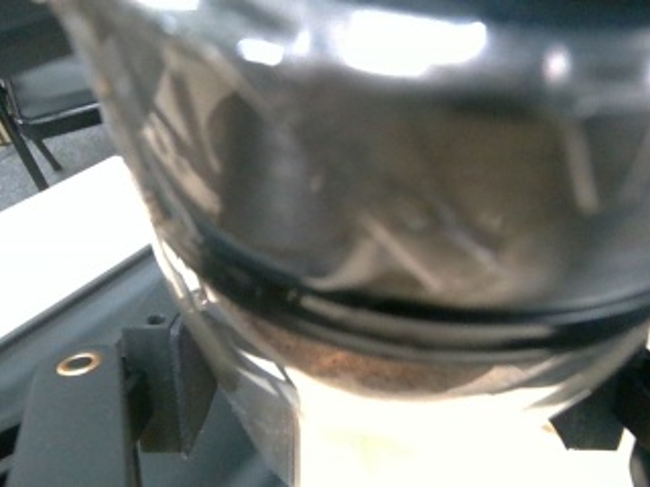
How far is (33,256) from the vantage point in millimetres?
321

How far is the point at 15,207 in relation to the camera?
351 mm

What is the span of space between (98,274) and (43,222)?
7.7 cm

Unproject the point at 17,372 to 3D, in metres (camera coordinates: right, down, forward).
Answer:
(-0.188, 0.079, 0.266)

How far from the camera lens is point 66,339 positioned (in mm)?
280

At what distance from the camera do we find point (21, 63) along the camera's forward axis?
18.0 cm

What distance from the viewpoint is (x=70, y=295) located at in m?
0.302

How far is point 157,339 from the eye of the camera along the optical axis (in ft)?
0.231

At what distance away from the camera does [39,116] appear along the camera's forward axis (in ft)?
2.919

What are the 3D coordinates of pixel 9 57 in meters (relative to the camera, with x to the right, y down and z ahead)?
(-0.127, -0.075, 0.175)

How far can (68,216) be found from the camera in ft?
1.145

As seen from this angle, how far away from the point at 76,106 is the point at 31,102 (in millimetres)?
89

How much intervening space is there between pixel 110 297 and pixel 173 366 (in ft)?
0.864

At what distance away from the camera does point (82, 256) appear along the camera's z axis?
1.063ft

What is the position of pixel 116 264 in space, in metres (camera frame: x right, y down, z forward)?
(-0.153, 0.016, 0.321)
